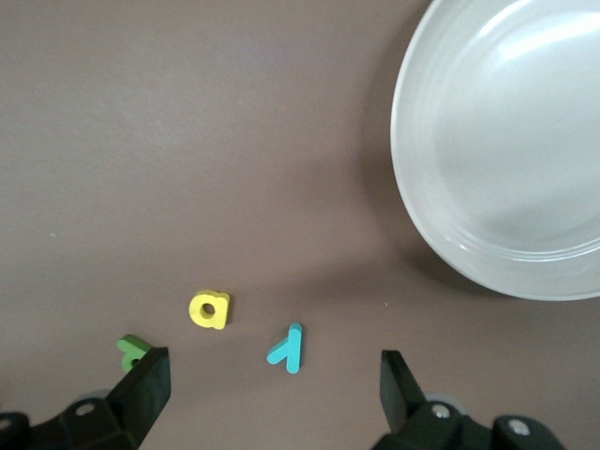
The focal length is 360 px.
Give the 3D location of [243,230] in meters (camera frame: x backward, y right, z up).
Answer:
(-0.235, -0.038, -0.002)

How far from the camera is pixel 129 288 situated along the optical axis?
0.250 metres

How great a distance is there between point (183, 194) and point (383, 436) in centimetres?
18.7

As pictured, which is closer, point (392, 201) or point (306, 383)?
point (392, 201)

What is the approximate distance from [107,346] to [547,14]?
13.60 inches

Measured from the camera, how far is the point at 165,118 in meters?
0.220

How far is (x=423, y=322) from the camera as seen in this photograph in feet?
0.805

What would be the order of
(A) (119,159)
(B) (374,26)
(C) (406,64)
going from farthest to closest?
(A) (119,159)
(B) (374,26)
(C) (406,64)

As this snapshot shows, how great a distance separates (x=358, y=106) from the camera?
0.698 ft

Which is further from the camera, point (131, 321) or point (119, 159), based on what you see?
point (131, 321)

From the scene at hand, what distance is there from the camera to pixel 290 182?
0.226m

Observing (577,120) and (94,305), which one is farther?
(94,305)

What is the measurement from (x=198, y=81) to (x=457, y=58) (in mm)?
147

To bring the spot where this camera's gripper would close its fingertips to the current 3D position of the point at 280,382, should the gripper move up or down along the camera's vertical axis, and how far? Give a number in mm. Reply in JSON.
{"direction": "down", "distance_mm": 53}

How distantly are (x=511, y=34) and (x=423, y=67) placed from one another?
53 millimetres

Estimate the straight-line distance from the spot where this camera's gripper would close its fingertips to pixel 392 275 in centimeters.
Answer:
10.5

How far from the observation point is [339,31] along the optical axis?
0.203 meters

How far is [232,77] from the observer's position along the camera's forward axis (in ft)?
0.697

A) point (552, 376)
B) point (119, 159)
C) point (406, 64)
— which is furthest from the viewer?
point (552, 376)

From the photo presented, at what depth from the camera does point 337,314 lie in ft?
0.810

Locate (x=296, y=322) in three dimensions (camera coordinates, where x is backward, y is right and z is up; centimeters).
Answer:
(-25.0, -0.4, -6.7)

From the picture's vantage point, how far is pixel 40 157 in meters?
0.230

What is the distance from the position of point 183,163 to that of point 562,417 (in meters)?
0.317

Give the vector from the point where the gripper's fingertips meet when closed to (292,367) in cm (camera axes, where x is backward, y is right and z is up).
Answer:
(-8.6, 0.4, -3.7)

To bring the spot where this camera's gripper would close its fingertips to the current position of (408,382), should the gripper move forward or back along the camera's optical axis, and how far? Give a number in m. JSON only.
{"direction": "back", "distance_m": 0.043}

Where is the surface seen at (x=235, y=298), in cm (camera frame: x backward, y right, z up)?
(-24.8, -4.5, -4.9)

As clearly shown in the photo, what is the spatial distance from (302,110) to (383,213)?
0.080 metres
